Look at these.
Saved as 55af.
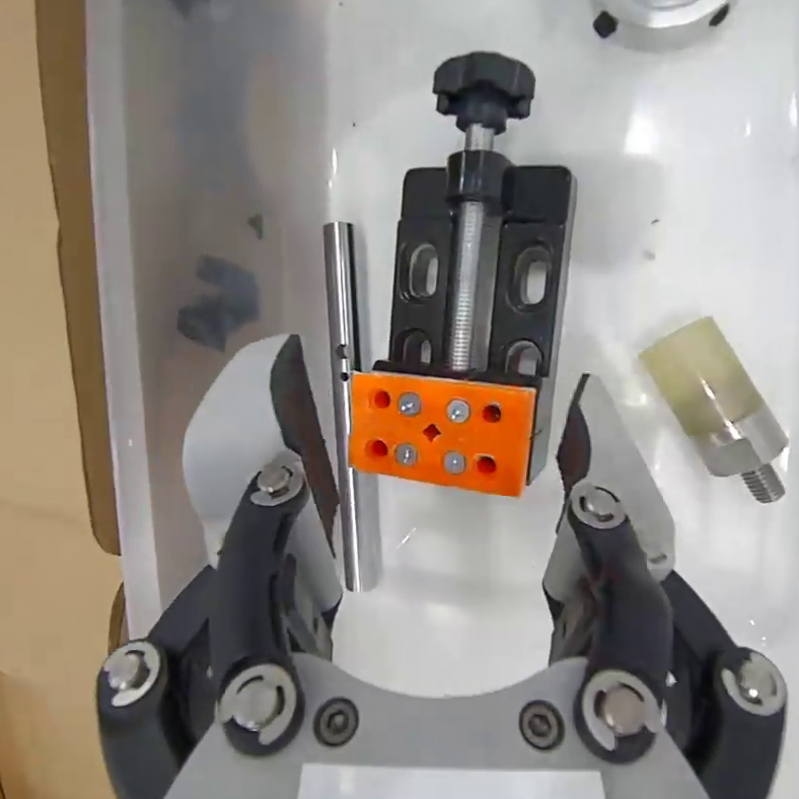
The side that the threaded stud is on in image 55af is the right.
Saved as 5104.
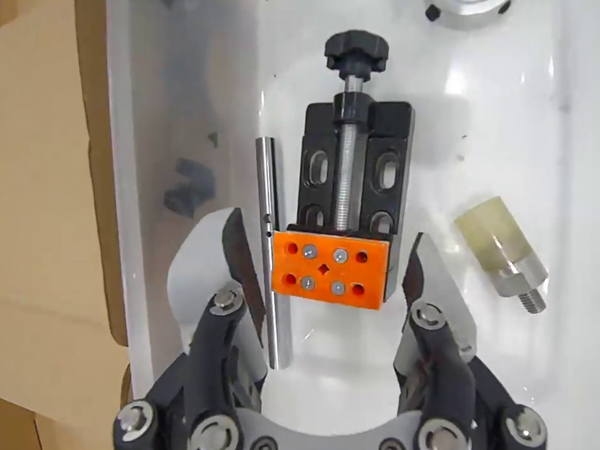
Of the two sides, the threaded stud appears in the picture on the right.
